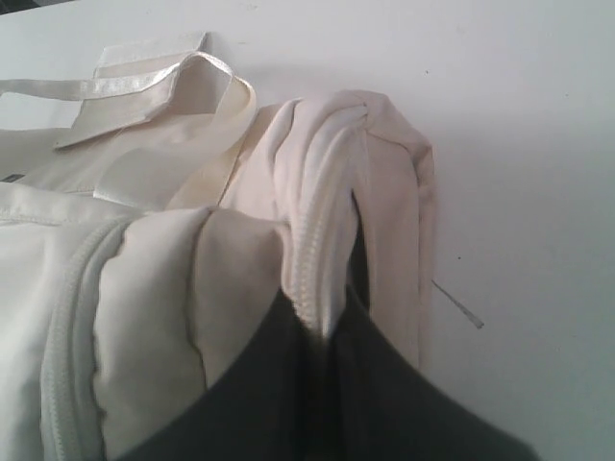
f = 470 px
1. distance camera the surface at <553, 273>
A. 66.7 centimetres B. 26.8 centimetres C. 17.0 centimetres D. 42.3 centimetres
B
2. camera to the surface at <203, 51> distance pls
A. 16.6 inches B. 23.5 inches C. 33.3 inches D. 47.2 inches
A
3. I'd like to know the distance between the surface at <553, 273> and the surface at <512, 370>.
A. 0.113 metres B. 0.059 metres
B
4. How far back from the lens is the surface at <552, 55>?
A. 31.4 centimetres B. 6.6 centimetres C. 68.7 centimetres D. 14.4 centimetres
A
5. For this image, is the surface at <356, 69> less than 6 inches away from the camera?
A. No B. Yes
A
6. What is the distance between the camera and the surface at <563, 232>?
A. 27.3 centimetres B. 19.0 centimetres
A
